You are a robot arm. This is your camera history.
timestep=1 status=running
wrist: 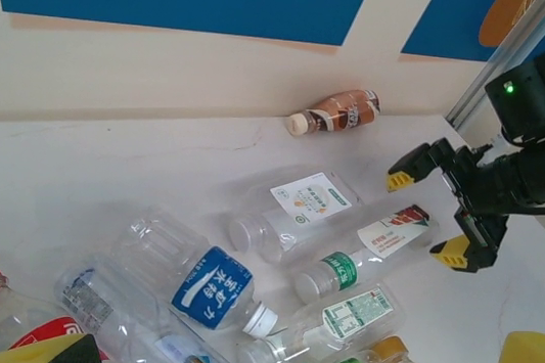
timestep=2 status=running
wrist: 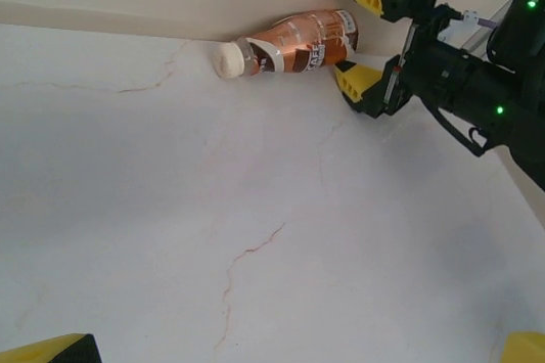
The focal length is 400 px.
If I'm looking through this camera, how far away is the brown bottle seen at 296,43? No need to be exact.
0.41 m

